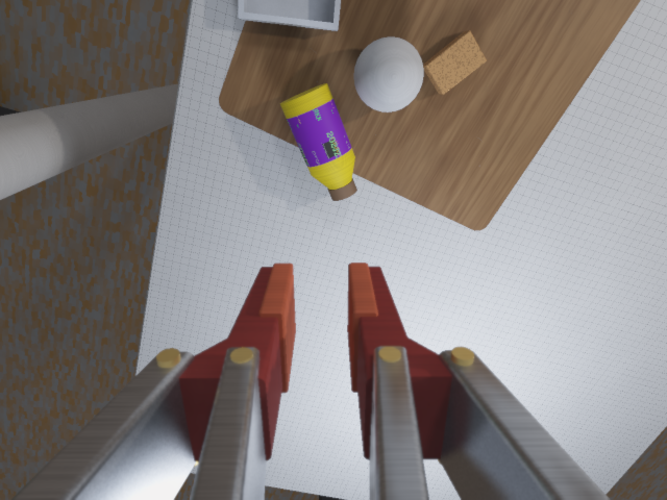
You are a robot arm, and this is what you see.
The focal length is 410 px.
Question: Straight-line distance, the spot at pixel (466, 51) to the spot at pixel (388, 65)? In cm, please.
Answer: 9.6 cm.

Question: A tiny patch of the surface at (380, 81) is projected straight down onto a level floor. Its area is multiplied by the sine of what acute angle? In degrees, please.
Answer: 68°.

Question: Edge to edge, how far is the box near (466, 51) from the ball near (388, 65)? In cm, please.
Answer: 0.9 cm.

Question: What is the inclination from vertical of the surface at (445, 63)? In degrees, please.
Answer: 90°.

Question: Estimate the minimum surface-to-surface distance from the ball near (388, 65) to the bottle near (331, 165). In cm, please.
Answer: 2.4 cm.

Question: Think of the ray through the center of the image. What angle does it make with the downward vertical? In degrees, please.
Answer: 25°.

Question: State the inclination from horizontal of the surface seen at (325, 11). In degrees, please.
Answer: 0°.

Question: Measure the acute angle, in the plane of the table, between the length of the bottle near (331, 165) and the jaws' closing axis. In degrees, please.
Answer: 68°.

